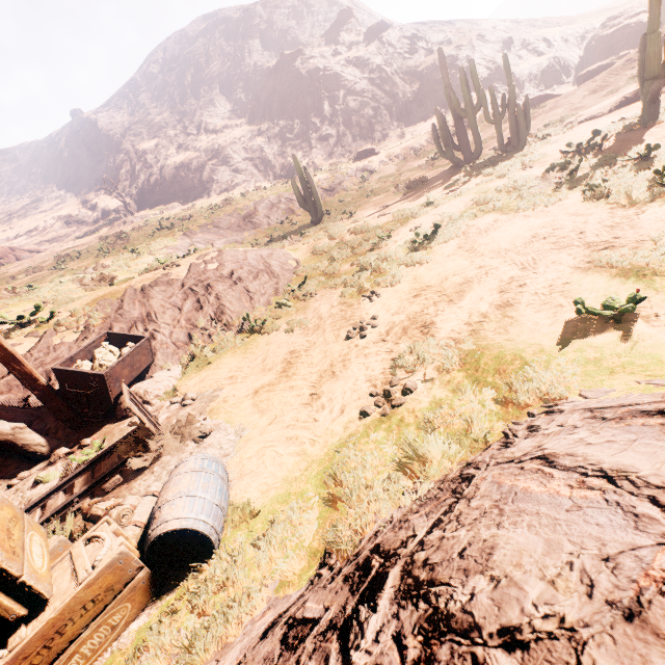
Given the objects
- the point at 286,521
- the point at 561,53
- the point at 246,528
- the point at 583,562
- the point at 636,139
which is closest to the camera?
the point at 583,562

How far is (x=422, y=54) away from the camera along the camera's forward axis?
47.2 m

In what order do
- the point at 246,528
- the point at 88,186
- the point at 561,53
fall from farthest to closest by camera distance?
the point at 88,186
the point at 561,53
the point at 246,528

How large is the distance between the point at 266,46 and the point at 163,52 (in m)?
27.5

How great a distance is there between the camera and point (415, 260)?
853cm

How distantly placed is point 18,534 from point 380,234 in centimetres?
1179

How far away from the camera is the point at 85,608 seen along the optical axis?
2.58 m

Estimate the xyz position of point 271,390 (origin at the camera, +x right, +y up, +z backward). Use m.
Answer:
(-1.07, -1.02, -5.86)

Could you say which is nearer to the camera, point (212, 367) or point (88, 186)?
point (212, 367)

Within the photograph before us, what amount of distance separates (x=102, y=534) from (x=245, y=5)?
103059mm

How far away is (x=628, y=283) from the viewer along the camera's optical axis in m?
4.42

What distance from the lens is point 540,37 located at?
41719 millimetres

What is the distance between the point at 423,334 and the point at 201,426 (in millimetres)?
3795

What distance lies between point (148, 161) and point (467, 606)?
72.2m

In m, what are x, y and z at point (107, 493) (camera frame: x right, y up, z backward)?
(-3.06, -2.19, -4.53)

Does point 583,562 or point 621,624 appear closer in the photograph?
point 621,624

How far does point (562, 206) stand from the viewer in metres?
7.77

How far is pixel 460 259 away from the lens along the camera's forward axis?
296 inches

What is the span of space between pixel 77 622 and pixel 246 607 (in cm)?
155

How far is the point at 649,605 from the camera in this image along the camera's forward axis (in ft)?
2.12

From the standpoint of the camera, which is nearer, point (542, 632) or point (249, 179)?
point (542, 632)

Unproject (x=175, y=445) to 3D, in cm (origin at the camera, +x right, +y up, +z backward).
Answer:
(-217, -155, -459)

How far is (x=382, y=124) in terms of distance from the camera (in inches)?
1708
